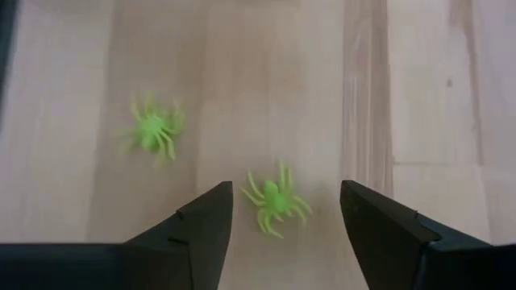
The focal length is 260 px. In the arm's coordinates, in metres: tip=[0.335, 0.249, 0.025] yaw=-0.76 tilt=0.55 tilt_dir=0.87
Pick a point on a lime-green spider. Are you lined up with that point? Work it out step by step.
Lime-green spider: at (276, 201)
Spot straight below the gripper: (280, 192)
Gap right in the image ≈ -0.002 m
Gap up in the image ≈ -0.005 m
Image right, in the arm's axes = (cos(yaw), sin(yaw)) = (cos(-0.76), sin(-0.76)) = (0.725, -0.689)
Image up, in the arm's axes = (-sin(yaw), cos(yaw)) = (0.689, 0.725)
Move = gap right * image right + gap up * image up = -0.002 * (0.725, -0.689) + (-0.005) * (0.689, 0.725) = (-0.005, -0.002) m
Goal = tip + move = (0.335, 0.249) + (-0.005, -0.002) = (0.330, 0.247) m
Length of the move = sqrt((-0.005)^2 + (-0.002)^2) = 0.005 m
Lined up (within 0.02 m)? 0.005 < 0.02, so yes
